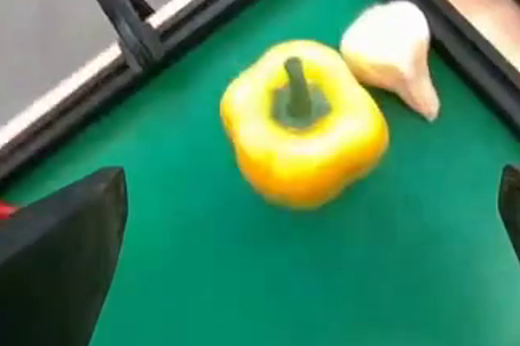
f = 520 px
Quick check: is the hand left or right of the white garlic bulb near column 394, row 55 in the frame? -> left
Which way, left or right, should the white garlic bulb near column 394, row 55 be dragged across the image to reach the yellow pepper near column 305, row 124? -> left
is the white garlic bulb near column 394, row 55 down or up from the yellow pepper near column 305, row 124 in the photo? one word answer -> up
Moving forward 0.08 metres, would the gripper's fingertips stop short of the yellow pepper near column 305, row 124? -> yes
